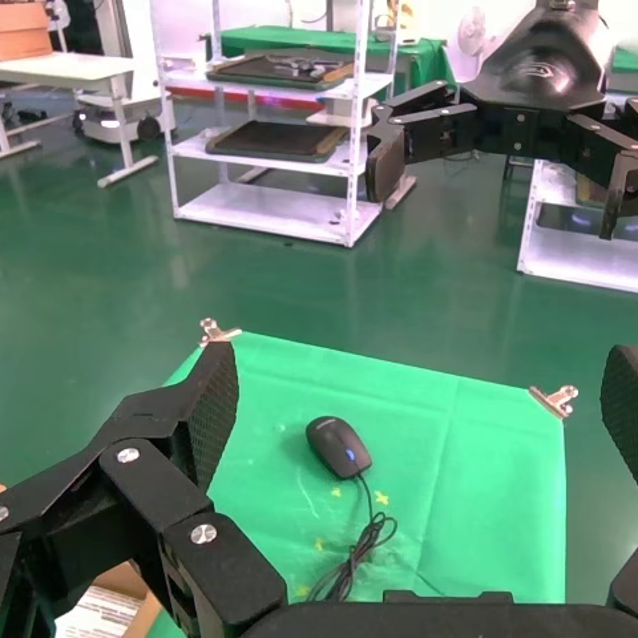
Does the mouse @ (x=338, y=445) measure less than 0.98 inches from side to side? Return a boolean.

false

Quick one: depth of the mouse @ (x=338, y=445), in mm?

746 millimeters

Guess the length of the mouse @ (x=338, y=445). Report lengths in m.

0.093 meters

